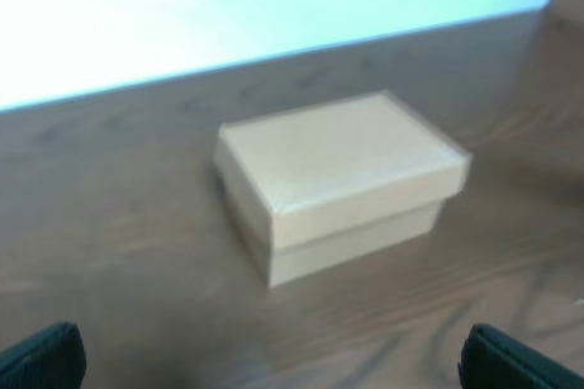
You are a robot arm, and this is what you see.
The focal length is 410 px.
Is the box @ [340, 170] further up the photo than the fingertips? Yes.
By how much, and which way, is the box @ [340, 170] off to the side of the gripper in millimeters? That's 62 mm to the right.
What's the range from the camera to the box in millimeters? Close to 357 mm.
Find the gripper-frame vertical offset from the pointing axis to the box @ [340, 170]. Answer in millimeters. It's 61 mm down in the gripper's frame.
